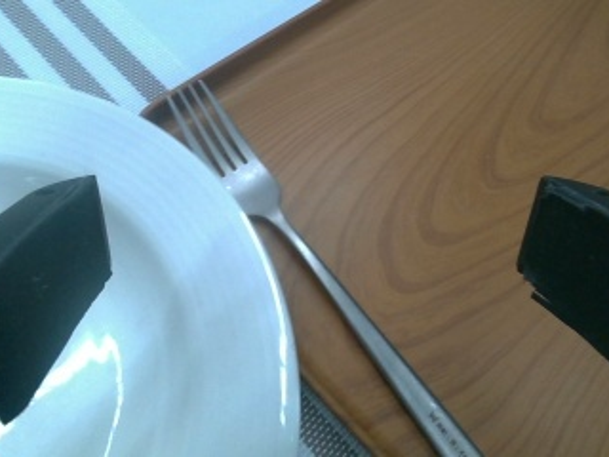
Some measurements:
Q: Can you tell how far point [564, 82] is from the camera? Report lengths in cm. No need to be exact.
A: 23 cm, roughly.
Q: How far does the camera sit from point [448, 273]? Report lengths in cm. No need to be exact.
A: Estimated at 18 cm.
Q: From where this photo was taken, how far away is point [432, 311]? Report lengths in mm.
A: I'd say 168 mm.
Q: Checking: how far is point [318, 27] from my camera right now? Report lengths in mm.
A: It's roughly 221 mm from the lens.
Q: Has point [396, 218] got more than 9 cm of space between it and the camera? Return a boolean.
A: true
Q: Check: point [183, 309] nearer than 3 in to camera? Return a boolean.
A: false
